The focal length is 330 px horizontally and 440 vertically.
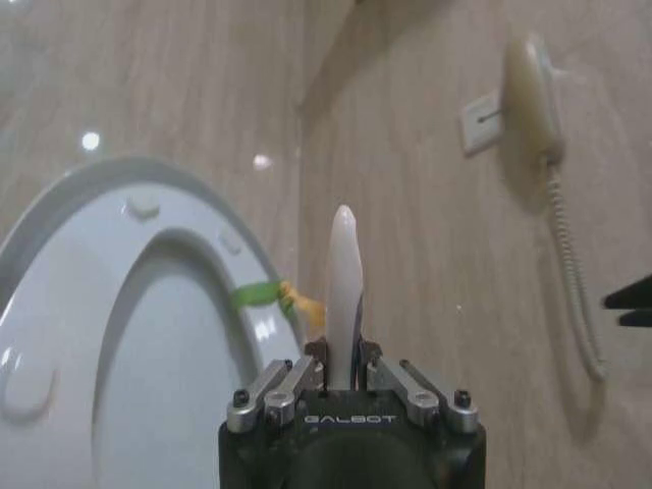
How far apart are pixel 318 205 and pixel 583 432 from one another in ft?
2.571

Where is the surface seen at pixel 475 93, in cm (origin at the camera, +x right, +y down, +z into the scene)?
(34.8, -26.7, 78.6)

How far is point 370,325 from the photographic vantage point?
844 mm

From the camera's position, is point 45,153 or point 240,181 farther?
point 240,181

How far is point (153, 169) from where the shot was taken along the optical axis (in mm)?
513

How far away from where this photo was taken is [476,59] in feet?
2.644

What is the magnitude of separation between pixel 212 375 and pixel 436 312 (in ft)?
1.602

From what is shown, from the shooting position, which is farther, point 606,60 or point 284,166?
point 284,166

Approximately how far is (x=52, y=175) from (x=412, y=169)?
0.780 meters

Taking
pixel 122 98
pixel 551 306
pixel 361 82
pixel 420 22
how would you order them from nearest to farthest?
pixel 551 306, pixel 122 98, pixel 420 22, pixel 361 82

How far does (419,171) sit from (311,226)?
38.6 centimetres

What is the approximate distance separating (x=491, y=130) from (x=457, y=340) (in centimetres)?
35.7

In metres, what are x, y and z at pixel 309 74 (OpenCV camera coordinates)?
(-0.077, -0.488, 1.284)

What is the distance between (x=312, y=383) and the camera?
0.169 m

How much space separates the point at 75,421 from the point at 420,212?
721 millimetres

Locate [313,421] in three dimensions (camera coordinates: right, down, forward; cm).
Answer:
(-0.6, 5.2, 12.8)

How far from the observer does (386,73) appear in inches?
39.58

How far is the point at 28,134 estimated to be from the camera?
0.608 metres

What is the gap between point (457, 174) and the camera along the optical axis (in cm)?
77.6

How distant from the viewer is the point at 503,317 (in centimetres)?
64.5

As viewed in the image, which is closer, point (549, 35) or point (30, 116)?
point (30, 116)

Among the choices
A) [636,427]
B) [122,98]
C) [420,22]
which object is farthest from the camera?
[420,22]

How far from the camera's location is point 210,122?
93.1 cm
